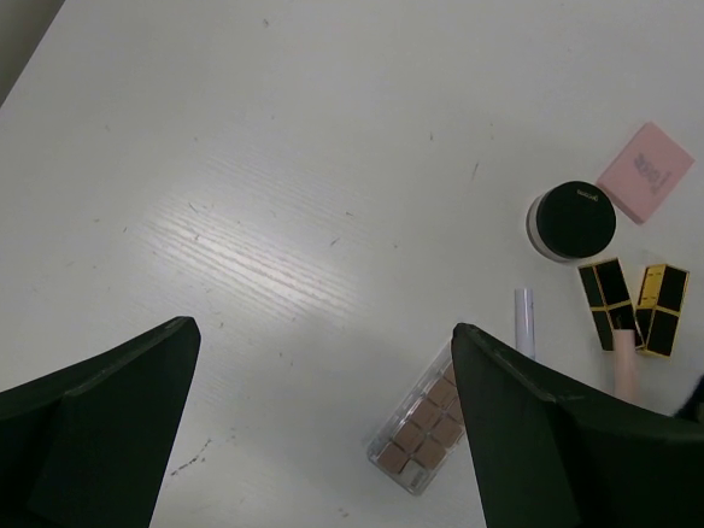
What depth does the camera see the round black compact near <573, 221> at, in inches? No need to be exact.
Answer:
around 15 inches
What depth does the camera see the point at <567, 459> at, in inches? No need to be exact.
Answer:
around 3 inches
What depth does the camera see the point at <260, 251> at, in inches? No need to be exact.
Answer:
around 15 inches
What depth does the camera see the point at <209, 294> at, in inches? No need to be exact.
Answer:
around 15 inches
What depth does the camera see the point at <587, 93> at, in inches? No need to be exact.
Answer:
around 16 inches
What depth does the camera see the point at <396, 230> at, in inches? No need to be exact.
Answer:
around 15 inches
